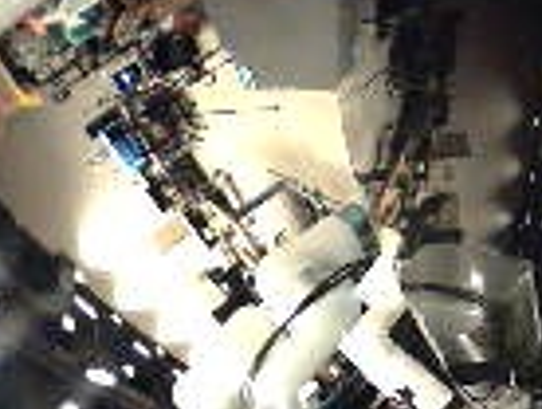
Could you estimate how far the surface at (320, 41) is from the camera? (Unit: inches) Just the number.

16.1

How far off is the surface at (304, 375) from whoever took this picture? (Unit: inches) Just the number.

13.5

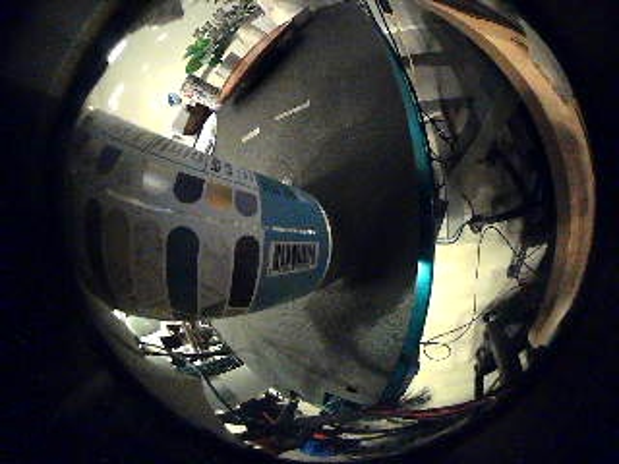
Could you estimate how far the surface at (293, 105) is from the camera? (Unit: inches) Just the number.

5.1

How far off is the surface at (354, 267) from whoever took this picture? (Unit: inches) Just the number.

2.9

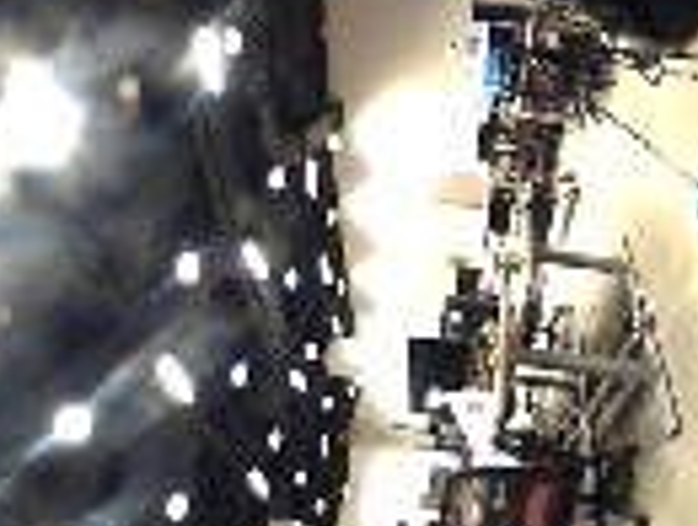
Could you estimate how far the surface at (641, 93) is from the camera? (Unit: inches) Just the number.

85.5

How far off is the surface at (620, 195) from whoever took this picture? (Unit: inches) Just the number.

92.4

